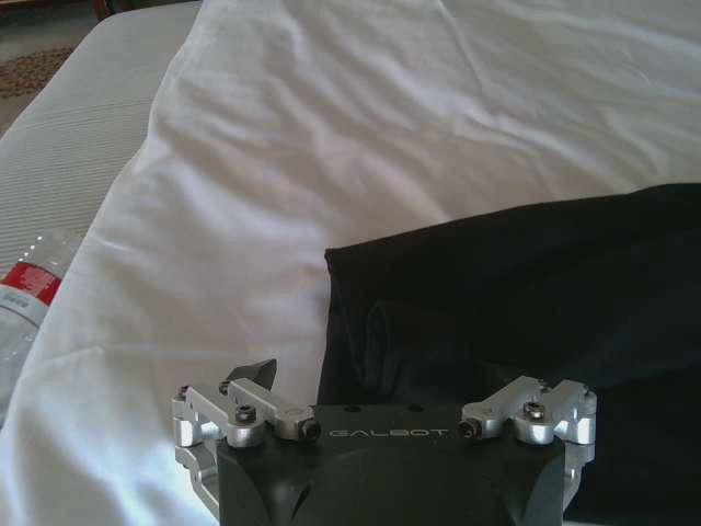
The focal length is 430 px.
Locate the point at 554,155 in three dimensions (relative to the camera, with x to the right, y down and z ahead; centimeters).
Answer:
(17.6, -9.9, 37.4)

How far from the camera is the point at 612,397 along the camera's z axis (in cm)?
21.7

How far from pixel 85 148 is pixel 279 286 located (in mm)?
694

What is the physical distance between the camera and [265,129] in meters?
0.43

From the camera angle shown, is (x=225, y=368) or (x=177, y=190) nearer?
(x=225, y=368)

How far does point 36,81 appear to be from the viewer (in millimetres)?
2109

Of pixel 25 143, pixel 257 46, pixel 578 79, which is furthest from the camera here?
pixel 25 143

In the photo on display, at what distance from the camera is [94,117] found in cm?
85.6

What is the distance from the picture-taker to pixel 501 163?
1.211ft

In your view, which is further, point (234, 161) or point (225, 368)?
point (234, 161)

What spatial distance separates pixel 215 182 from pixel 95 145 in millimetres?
568

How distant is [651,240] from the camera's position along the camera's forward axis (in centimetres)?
26.7

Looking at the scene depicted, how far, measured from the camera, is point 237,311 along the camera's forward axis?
284mm

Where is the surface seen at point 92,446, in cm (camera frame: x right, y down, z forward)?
(-13.3, 9.1, 21.8)

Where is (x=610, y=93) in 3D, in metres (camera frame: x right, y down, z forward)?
(0.264, -0.179, 0.439)

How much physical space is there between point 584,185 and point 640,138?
0.10 metres

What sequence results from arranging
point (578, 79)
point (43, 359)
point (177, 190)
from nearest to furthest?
point (43, 359), point (177, 190), point (578, 79)

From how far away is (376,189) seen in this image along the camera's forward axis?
0.36m

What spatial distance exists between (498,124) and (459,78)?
9.1 cm

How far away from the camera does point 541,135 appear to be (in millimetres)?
394

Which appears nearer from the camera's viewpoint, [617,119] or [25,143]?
[617,119]

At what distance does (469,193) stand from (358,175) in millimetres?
94

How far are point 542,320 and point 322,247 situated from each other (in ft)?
0.52
